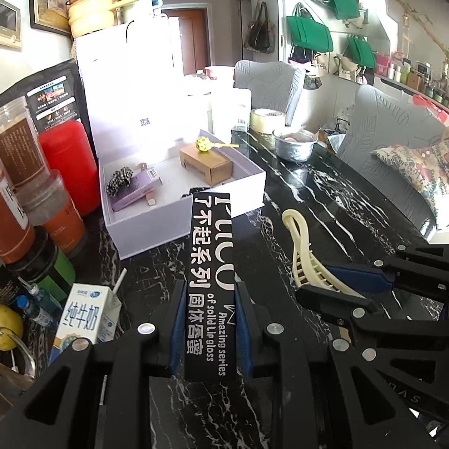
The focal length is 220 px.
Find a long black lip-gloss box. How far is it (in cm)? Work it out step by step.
Pixel: (211, 274)
Edge pixels: (187, 287), (235, 286)
Size in pixels = √((235 - 187)² + (287 - 286)²) = 48 px
Actual size ≈ 2.5 cm
Distance from the camera = focal length × actual size / size in pixels = 220 × 2.5 / 48 = 11.5 cm
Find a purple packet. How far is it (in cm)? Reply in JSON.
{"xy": [136, 188], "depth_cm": 32.7}
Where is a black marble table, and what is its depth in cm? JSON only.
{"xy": [316, 188], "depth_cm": 35.5}
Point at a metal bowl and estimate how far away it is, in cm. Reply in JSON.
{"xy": [295, 146], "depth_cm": 37.8}
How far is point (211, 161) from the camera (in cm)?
34.7
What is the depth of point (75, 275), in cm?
24.2
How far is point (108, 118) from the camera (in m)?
0.377
